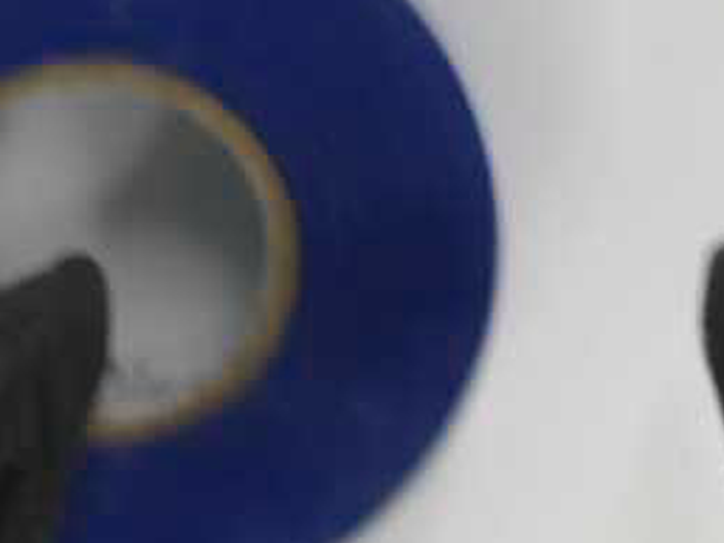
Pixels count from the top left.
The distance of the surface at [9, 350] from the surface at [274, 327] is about 1.5 inches.
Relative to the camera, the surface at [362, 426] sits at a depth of 6.9 inches.
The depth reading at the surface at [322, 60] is 6.5 inches.
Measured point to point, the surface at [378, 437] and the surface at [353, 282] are 0.6 inches apart.
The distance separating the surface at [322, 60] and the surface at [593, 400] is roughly 2.1 inches.
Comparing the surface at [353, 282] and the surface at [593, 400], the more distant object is the surface at [593, 400].
